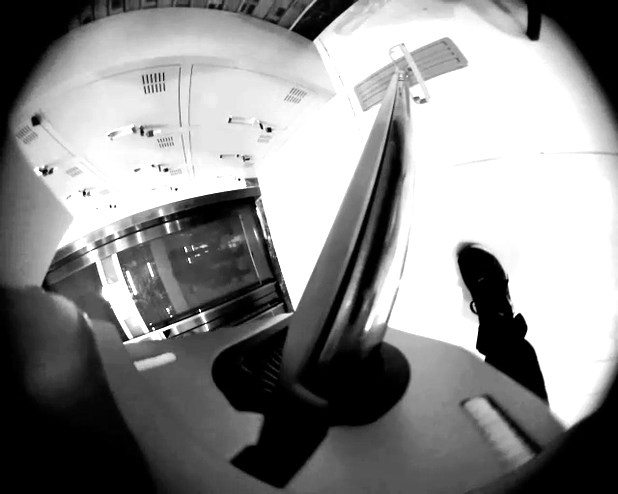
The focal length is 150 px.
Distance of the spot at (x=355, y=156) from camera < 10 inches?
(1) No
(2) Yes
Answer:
(1) No
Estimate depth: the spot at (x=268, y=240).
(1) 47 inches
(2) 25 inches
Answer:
(1) 47 inches
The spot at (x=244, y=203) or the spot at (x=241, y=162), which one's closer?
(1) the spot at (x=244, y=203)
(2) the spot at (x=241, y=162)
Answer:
(2) the spot at (x=241, y=162)
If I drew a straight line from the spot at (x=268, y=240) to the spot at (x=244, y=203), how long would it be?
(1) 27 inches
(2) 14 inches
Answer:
(2) 14 inches
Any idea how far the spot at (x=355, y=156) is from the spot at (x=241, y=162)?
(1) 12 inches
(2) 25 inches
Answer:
(2) 25 inches
